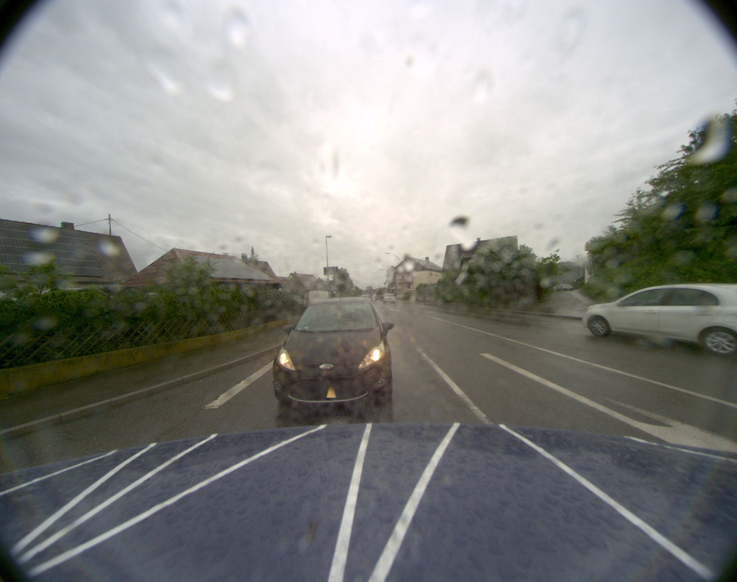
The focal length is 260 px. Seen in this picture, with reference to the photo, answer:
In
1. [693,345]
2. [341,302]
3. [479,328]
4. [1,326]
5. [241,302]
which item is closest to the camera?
[1,326]

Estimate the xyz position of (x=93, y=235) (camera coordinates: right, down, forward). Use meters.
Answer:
(-25.54, -5.42, 23.95)

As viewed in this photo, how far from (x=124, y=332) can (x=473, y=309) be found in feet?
65.6

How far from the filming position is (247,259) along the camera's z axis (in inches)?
1980

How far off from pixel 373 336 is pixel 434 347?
388 centimetres

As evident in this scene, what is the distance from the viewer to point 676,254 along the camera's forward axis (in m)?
14.3

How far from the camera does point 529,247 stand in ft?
65.9

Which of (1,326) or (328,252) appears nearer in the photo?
(1,326)

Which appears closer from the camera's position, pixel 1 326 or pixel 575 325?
pixel 1 326

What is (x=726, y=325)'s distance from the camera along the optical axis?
17.1ft

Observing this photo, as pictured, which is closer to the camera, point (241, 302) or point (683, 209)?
point (241, 302)

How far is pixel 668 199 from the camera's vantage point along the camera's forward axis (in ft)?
40.9

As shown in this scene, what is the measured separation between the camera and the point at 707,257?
12175mm

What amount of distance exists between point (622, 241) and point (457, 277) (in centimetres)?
1281

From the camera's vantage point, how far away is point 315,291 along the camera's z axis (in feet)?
121

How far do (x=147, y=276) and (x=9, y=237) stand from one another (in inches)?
483

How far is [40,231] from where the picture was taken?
20.8 meters

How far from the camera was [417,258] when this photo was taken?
74203 mm

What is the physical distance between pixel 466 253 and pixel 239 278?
3201cm

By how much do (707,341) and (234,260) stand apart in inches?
953

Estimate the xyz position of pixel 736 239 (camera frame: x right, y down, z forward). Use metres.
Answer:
(16.07, -2.36, 11.35)

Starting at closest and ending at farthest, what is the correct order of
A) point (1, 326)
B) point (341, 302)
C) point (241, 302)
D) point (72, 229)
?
point (1, 326) → point (241, 302) → point (72, 229) → point (341, 302)

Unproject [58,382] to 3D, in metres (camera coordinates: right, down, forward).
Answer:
(-5.88, 1.66, 4.88)
